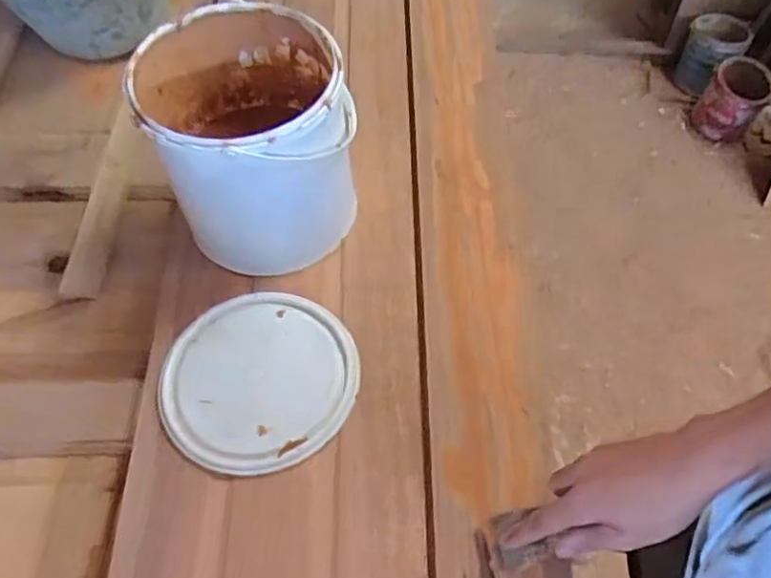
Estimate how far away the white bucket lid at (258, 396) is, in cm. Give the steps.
Edges: (158, 382), (360, 382)
Real size ≈ 18.3 cm
Size in pixels = 360 - 158 = 202 px
Focal length ≈ 660 px
Distance from the camera = focal length · real size / size in pixels = 660 · 18.3 / 202 = 59.8 cm
